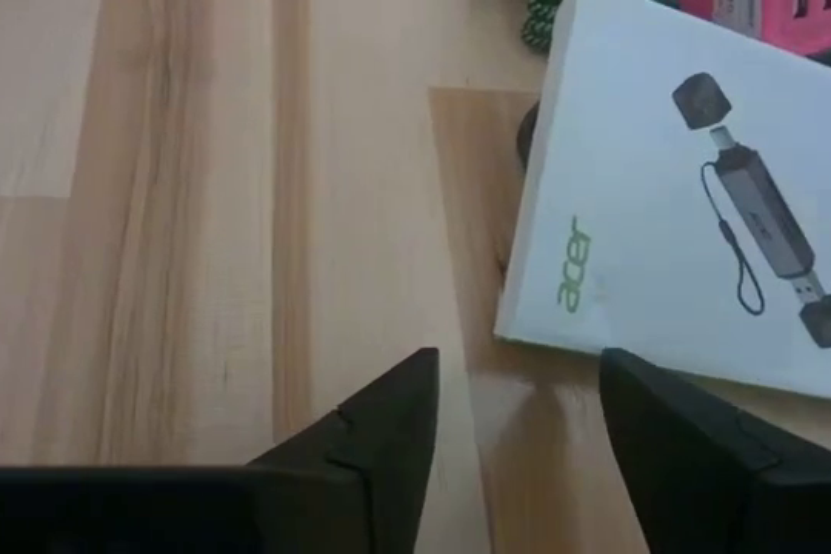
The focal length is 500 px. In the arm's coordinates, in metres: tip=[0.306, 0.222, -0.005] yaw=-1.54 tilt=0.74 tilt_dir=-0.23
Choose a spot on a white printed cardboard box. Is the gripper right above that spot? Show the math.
White printed cardboard box: pixel (736, 216)
Going straight down, the gripper lands at: (506, 376)
Gap right in the image ≈ 0.049 m
Gap up in the image ≈ 0.035 m
Image right, in the arm's axes = (cos(yaw), sin(yaw)) = (cos(-1.54), sin(-1.54)) = (0.031, -1.000)
Image up, in the arm's axes = (-sin(yaw), cos(yaw)) = (1.000, 0.031)
Move = gap right × image right + gap up × image up = 0.049 × (0.031, -1.000) + 0.035 × (1.000, 0.031) = (0.037, -0.048) m
Target = tip + move = (0.306, 0.222) + (0.037, -0.048) = (0.343, 0.174) m
Length of the move = √(0.037² + (-0.048)²) = 0.061 m
Lined up (within 0.02 m)? 0.061 ≥ 0.02, so no
